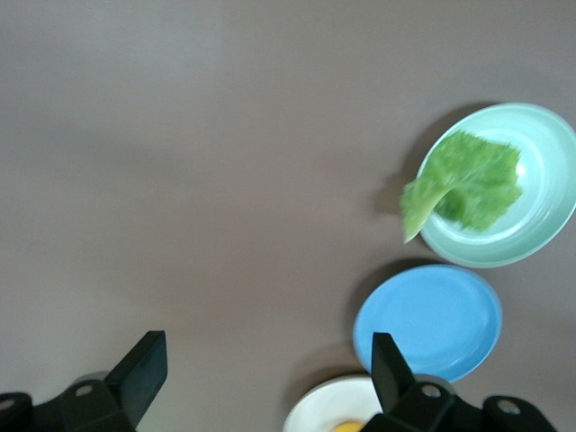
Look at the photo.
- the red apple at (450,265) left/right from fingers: Red apple not found.
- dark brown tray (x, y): No dark brown tray in this image.
- the lettuce distance (gripper tips): 35.0 centimetres.
